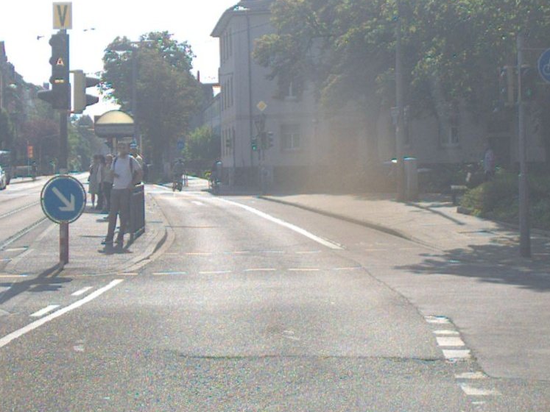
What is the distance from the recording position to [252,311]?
12280mm

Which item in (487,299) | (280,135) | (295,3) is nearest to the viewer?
(487,299)

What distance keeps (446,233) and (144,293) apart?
12.1m

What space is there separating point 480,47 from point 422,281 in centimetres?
1076

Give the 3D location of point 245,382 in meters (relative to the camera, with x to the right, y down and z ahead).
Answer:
(-0.21, 1.19, 8.50)

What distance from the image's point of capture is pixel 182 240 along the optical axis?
23.8m

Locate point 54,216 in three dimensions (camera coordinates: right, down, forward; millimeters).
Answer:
(-3122, 147, 16726)

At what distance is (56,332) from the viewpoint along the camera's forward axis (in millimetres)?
10602

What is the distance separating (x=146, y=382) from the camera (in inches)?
328

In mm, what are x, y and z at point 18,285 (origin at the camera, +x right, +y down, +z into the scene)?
(-3251, 955, 14957)

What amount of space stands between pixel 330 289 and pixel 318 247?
777cm

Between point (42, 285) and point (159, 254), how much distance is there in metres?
5.40

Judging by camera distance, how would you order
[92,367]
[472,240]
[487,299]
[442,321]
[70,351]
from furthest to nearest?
[472,240] > [487,299] > [442,321] > [70,351] > [92,367]

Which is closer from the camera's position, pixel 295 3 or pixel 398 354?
pixel 398 354

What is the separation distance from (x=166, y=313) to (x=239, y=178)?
61.4 meters

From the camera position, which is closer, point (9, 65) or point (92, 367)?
point (92, 367)

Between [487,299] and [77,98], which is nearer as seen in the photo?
[487,299]

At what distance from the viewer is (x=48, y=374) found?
336 inches

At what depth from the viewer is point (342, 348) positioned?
9.86 meters

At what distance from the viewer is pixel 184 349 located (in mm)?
9935

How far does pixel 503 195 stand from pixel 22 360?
20.6m

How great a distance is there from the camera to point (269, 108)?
72891 mm

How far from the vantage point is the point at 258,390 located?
817cm
